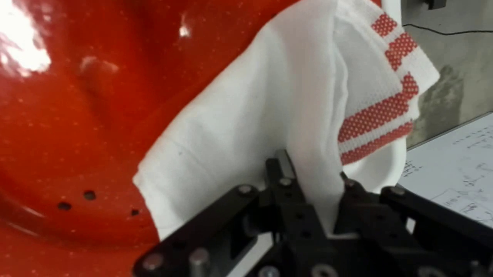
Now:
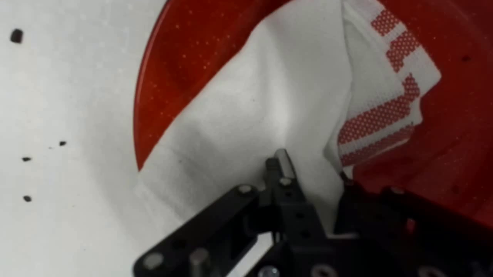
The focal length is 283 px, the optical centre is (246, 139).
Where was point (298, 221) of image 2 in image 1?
on the gripper
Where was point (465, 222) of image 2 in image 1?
on the gripper
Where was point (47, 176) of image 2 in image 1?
out of view
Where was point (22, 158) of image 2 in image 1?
out of view
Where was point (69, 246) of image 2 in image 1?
out of view
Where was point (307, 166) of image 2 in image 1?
moved
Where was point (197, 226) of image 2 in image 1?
on the gripper
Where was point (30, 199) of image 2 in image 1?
out of view
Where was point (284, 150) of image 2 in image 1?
moved
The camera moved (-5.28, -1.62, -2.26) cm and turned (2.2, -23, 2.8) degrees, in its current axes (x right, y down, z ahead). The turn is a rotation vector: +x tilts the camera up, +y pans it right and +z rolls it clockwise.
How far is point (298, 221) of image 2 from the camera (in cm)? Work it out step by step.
Same point in image 1: it moves with the camera, so can't triangulate
Depth by eye ≈ 9.5 cm
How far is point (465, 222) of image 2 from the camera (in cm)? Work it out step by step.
Same point in image 1: it moves with the camera, so can't triangulate
Depth by eye ≈ 10.4 cm
